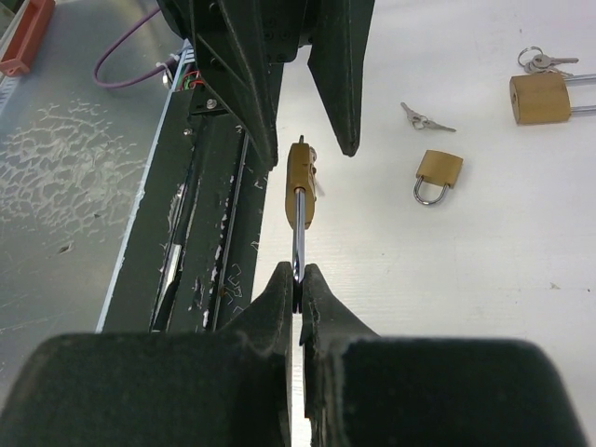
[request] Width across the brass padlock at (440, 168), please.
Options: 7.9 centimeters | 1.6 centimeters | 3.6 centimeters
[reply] 3.6 centimeters
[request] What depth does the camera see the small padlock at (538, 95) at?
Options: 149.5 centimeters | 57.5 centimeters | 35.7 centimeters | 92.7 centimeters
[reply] 35.7 centimeters
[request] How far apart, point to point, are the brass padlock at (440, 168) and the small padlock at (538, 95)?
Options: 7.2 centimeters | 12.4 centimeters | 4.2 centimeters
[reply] 12.4 centimeters
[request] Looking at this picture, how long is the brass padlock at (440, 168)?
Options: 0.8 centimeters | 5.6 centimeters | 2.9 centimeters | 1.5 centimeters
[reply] 5.6 centimeters
